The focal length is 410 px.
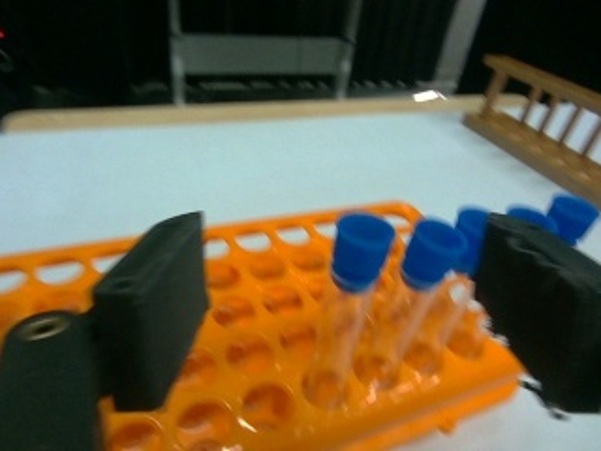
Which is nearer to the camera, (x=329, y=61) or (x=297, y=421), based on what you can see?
(x=297, y=421)

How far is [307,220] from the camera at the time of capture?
9.21 inches

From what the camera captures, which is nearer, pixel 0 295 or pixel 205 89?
pixel 0 295

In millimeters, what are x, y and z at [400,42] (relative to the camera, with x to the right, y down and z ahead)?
(616, -1123, 2489)

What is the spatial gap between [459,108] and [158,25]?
1.79 metres

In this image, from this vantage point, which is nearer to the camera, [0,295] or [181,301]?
[181,301]

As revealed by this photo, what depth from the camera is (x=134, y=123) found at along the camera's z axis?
1.501ft

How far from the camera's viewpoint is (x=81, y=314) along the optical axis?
0.07 m

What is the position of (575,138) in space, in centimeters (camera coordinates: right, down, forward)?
(36.6, -11.6, 53.6)

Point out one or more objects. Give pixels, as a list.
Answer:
- blue cap (361, 250)
- blue-capped tubes (361, 282)

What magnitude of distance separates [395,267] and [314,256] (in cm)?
4.2

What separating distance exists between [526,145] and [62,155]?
0.48m

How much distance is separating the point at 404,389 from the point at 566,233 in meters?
0.08

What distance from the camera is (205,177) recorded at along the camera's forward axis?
0.35 m

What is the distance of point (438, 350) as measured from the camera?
0.542 feet

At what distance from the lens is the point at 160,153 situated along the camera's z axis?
0.37 meters

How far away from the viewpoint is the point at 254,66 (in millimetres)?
1781

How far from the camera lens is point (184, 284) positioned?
83mm
